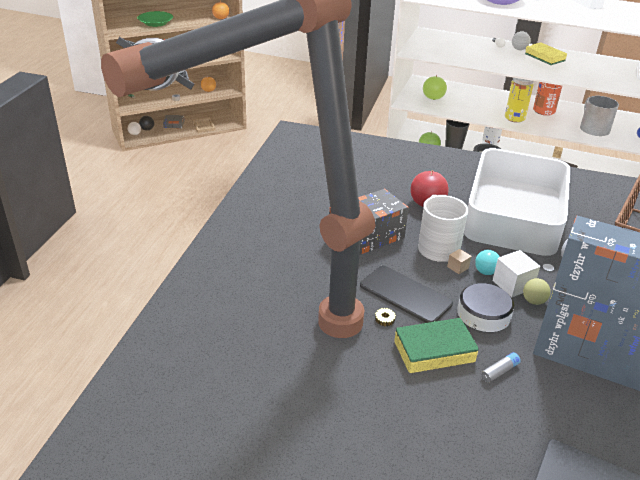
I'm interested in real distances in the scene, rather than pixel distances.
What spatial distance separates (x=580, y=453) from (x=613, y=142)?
55.77 inches

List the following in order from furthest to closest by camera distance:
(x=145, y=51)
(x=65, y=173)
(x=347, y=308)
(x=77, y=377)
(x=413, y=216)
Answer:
1. (x=65, y=173)
2. (x=77, y=377)
3. (x=413, y=216)
4. (x=347, y=308)
5. (x=145, y=51)

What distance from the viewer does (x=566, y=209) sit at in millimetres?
1245

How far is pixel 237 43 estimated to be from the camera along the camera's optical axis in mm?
831

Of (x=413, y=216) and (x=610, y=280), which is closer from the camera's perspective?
(x=610, y=280)

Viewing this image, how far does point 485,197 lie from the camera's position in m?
1.388

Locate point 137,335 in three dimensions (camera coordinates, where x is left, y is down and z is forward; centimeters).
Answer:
(27.7, 14.5, 105.0)

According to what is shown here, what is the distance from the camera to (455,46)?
2.192 meters

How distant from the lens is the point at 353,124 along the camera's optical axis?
3162mm

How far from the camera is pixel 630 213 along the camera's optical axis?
4.443ft

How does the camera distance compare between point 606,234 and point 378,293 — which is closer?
point 606,234

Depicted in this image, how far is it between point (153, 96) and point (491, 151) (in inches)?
76.89

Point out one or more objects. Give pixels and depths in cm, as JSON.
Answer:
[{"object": "block", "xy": [515, 272], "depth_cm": 112.5}, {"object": "ball", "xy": [536, 291], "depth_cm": 111.1}]

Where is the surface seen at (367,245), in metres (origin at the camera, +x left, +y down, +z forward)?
(-0.084, 0.010, 1.226)

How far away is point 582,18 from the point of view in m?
1.931

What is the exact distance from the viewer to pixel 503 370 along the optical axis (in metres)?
1.000

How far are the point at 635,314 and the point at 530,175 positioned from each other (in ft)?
1.785

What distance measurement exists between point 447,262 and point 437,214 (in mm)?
91
